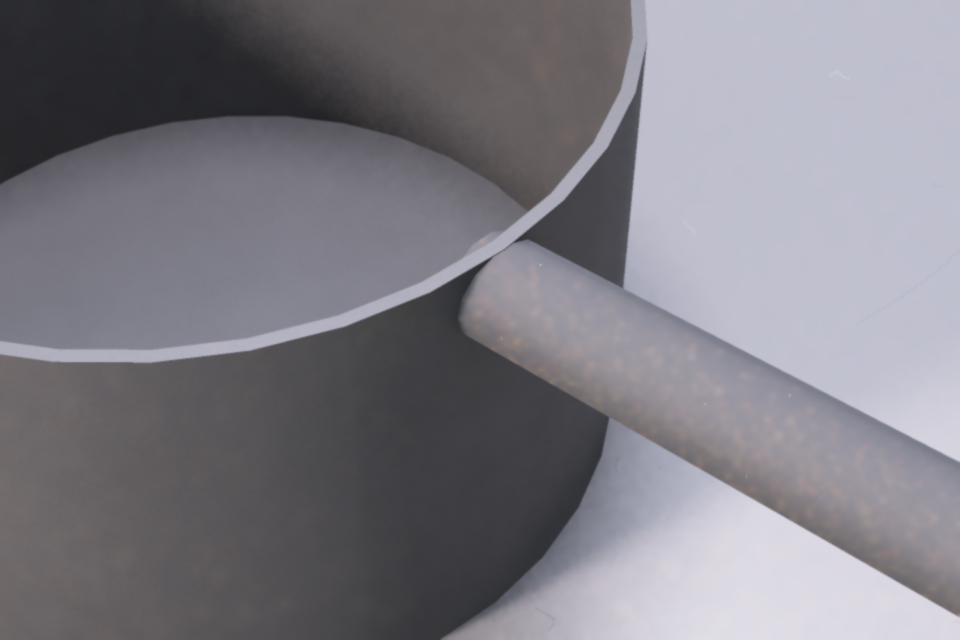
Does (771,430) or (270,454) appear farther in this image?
(270,454)

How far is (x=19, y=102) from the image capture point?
1.797 ft

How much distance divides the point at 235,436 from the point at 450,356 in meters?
0.044

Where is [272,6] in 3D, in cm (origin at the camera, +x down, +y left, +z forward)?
(-8.4, 5.5, 55.0)

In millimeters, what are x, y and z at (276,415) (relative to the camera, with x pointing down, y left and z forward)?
(18, 38, 381)

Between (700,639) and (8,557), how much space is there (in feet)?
0.502

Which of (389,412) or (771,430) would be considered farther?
(389,412)

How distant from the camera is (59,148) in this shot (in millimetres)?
566

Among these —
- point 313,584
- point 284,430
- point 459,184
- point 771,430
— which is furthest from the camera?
point 459,184

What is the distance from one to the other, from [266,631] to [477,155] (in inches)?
6.74

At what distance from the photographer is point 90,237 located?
54.5 cm

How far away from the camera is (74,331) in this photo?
0.521 m

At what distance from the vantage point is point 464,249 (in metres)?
0.540

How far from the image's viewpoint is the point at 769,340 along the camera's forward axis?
52.2 cm

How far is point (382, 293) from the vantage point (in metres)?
0.529

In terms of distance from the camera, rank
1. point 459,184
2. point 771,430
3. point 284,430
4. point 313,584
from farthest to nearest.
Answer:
1. point 459,184
2. point 313,584
3. point 284,430
4. point 771,430

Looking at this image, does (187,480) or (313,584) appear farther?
(313,584)

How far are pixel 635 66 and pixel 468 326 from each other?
71 mm

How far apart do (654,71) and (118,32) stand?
0.154m

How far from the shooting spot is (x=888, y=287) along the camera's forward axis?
53.5 cm

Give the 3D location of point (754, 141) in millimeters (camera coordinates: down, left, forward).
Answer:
(-50, -77, 574)

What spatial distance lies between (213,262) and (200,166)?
0.038m

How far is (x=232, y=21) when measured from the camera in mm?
554
